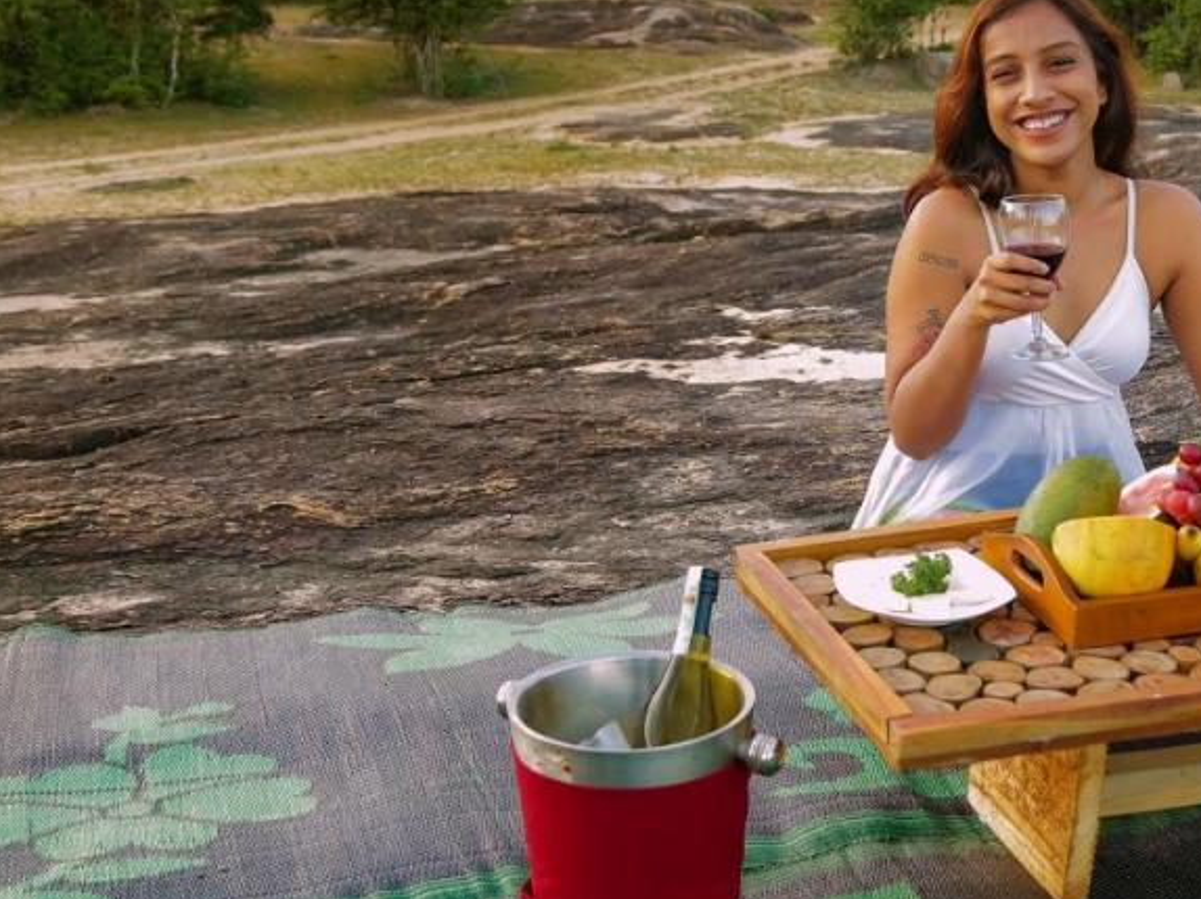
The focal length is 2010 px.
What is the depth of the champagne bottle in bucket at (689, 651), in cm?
274.4
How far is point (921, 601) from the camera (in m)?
2.789
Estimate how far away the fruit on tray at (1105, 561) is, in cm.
266.0
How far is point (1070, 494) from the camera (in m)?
2.852
